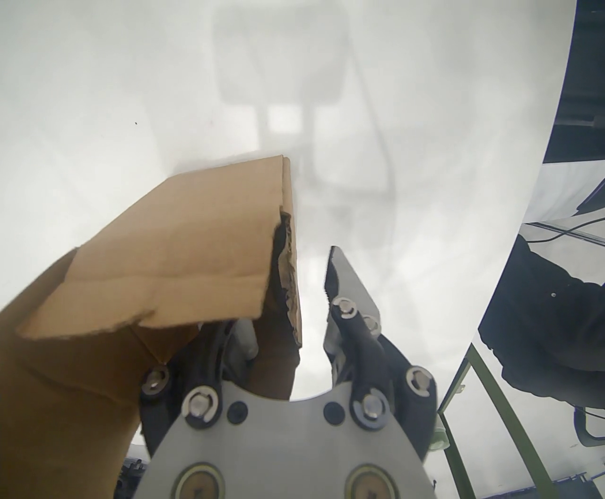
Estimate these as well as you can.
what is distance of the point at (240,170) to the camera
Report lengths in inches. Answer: 5.0
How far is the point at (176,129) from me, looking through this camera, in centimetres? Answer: 13.0
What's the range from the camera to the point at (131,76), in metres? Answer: 0.114
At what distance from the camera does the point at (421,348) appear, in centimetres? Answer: 25.0
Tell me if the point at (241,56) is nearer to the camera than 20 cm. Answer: yes
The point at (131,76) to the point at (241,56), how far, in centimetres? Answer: 6.1
